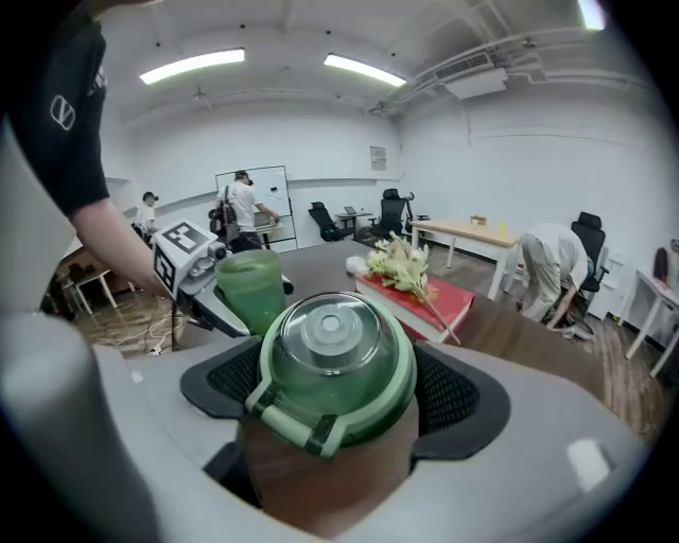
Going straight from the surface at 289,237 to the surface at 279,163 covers 1.43 m.
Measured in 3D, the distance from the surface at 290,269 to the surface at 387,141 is 4.22 m.
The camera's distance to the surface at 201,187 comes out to 2.16 m.
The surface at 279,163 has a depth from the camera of 2.62 m.
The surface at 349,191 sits 3.40 m from the camera.
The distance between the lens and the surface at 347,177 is 3.23 m.
